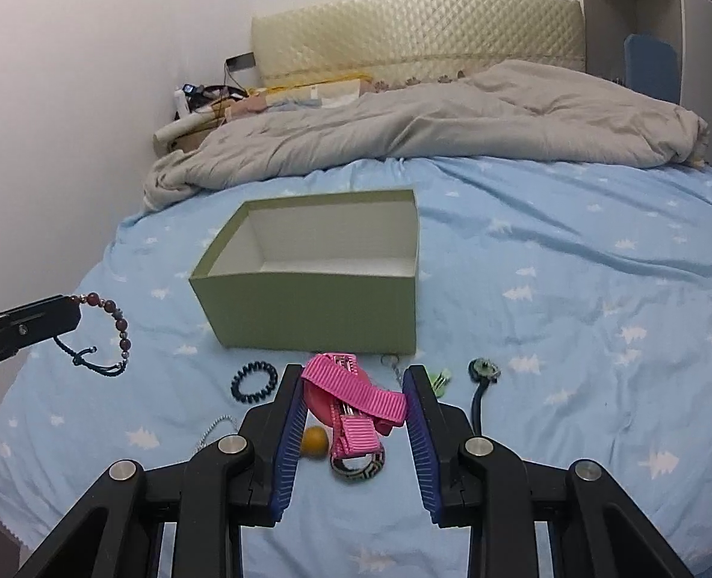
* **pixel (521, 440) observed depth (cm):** 29.0
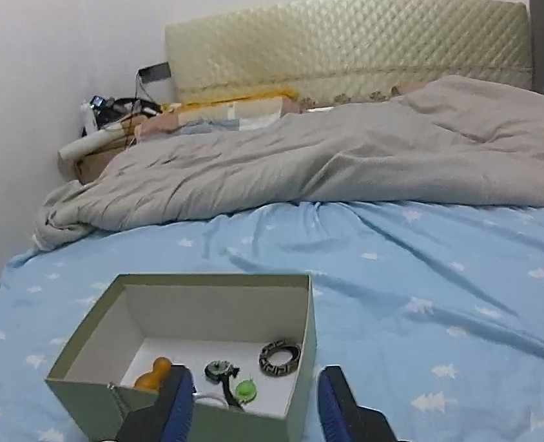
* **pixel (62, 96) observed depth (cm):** 161.4
